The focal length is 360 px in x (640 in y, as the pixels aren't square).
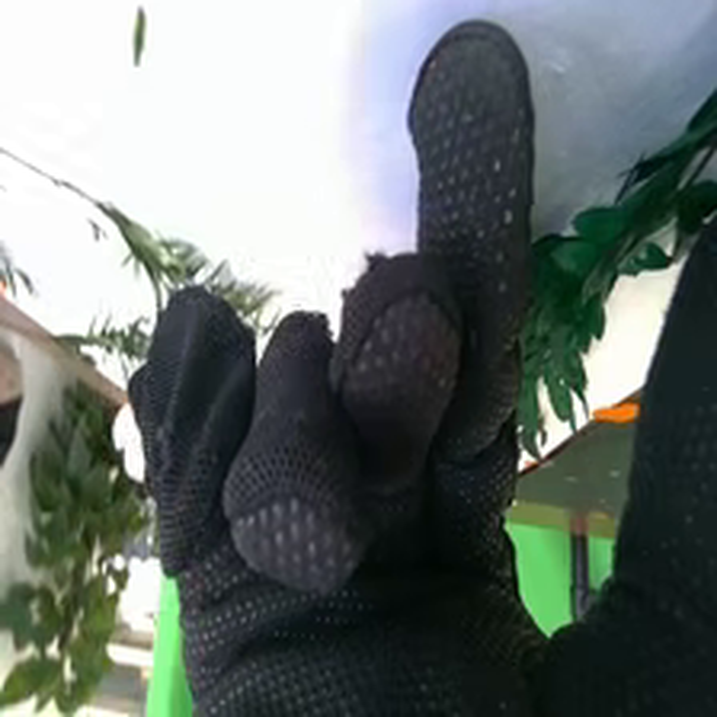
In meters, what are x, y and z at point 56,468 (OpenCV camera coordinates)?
(-2.063, 0.427, 2.413)

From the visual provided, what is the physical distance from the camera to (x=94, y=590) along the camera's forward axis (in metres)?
2.615

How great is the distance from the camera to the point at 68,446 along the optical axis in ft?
8.024

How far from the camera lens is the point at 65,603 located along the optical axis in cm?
250.3

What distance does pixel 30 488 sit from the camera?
7.849 feet

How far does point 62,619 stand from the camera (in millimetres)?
2472

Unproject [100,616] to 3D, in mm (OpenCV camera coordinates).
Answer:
(-1877, 1050, 2572)

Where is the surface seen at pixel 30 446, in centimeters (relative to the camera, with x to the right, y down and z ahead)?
(-221.6, 33.9, 239.5)

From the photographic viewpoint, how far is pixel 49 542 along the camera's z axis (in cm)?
235.8

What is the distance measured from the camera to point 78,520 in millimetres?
2431

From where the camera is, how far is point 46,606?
2.392 meters

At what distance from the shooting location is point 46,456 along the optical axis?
242.3 cm
